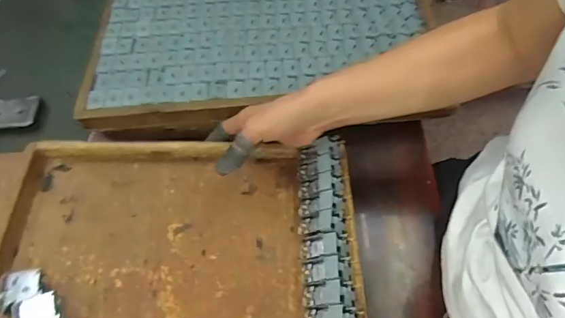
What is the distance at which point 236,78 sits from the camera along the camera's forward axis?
55.9 centimetres

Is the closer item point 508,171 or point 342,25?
point 508,171

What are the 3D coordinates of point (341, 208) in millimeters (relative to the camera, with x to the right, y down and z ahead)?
(65, 54, 473)

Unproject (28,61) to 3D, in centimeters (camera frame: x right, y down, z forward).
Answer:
(-43.3, -16.7, 69.9)

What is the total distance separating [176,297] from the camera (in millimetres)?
464

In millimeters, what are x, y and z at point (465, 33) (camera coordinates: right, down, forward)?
(174, -120, 398)

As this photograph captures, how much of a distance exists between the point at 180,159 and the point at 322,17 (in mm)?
292

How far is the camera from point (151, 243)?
48.4cm

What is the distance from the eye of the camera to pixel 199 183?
1.751 feet

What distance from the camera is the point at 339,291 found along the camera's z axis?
0.43 m

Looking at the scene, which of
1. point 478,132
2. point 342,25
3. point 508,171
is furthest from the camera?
point 478,132

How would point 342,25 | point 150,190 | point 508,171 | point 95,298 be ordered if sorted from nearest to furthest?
point 508,171 < point 95,298 < point 150,190 < point 342,25

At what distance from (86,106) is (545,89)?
504 millimetres

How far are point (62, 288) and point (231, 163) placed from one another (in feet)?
0.73

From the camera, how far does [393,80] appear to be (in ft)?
1.40

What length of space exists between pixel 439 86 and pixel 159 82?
1.158 feet

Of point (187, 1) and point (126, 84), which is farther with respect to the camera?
point (187, 1)

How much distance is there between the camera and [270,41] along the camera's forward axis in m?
0.59

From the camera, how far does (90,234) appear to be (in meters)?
0.49

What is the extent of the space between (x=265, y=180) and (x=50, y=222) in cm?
25.6

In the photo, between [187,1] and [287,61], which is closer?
[287,61]

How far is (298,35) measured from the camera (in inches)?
23.26

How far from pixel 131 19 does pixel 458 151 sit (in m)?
0.61
